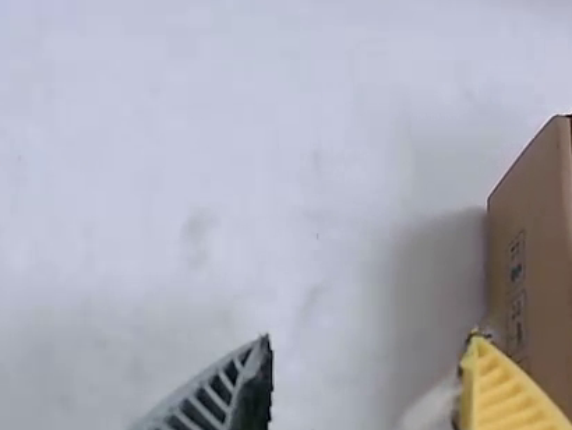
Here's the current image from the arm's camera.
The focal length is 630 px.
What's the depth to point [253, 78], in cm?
26.8 cm
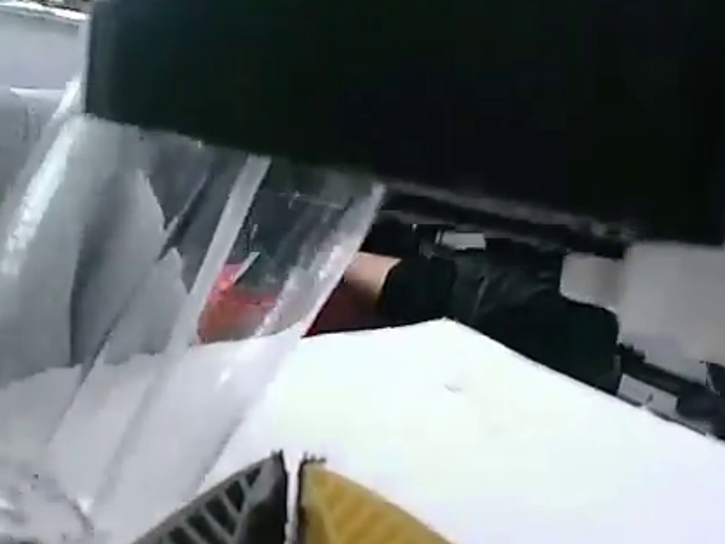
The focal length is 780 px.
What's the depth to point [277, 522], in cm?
11.7 cm
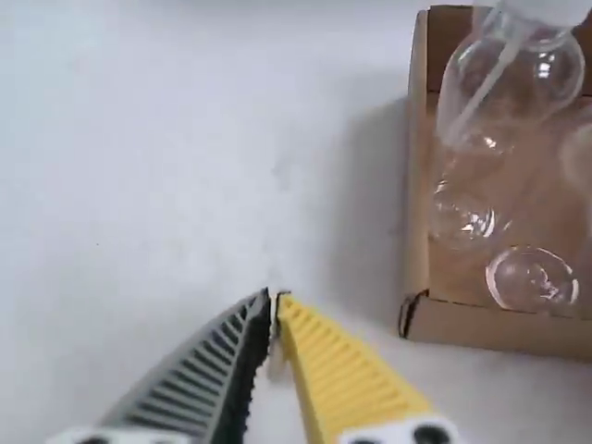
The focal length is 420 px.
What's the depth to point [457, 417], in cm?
16.1 cm
